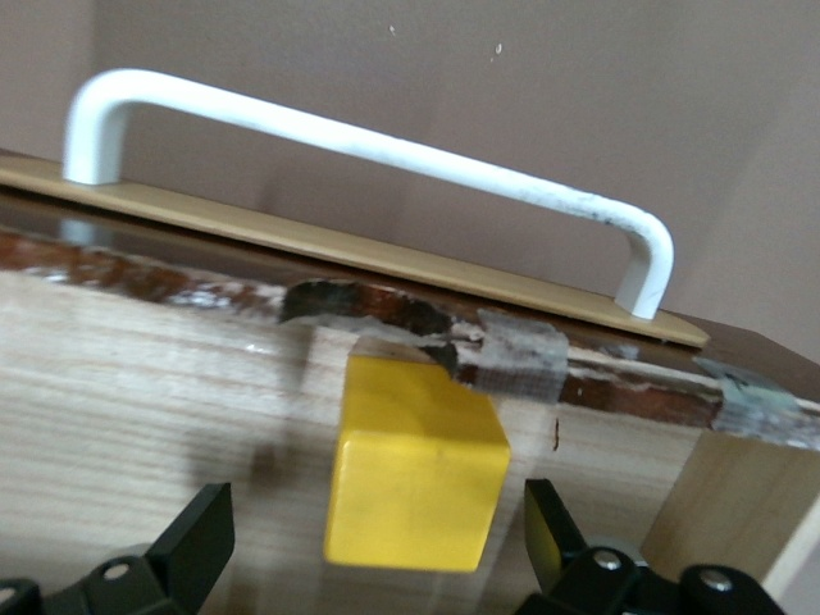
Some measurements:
1. In the gripper's frame of reference, is the white handle seen at x=104, y=101 up or down from the jaws' axis, and how much?
up by 11 cm
2. The yellow block seen at x=423, y=451 is on the left or the right of the end effector?
right
3. side-to-side offset of the white handle seen at x=104, y=101 from fingertips
left by 6 cm
